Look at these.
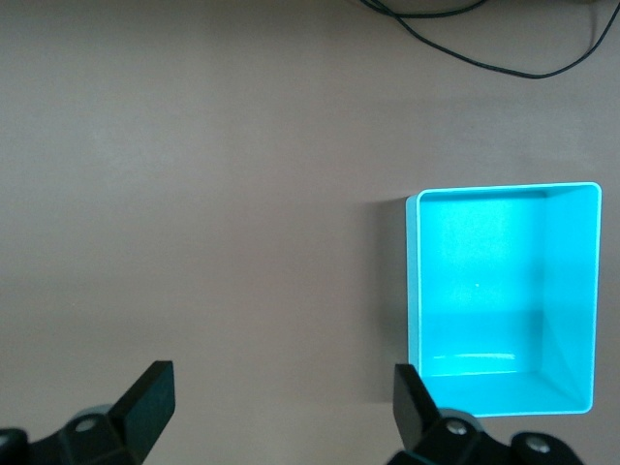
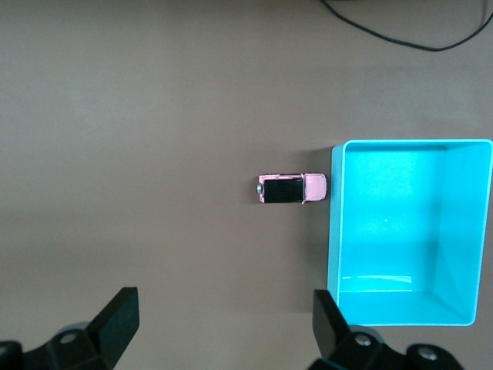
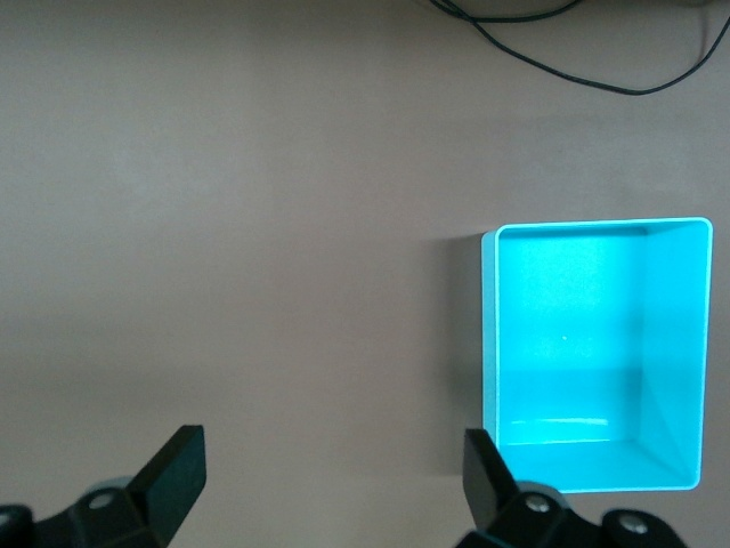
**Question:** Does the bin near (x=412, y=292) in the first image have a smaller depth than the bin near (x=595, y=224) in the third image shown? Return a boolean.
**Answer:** False

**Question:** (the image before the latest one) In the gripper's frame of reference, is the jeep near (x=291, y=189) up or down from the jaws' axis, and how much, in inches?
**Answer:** 0.4 inches up

